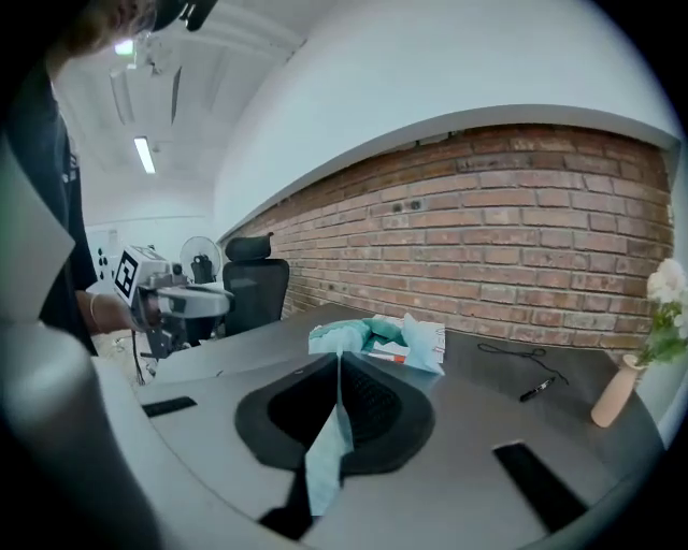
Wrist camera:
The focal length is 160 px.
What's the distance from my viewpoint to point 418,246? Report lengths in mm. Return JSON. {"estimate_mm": 551}
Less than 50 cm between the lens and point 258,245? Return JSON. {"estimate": false}
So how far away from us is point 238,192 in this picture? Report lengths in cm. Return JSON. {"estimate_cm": 158.2}
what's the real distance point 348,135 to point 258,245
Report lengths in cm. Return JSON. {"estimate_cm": 70.3}
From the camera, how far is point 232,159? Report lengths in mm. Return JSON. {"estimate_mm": 1783}
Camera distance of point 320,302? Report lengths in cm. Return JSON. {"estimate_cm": 98.6}
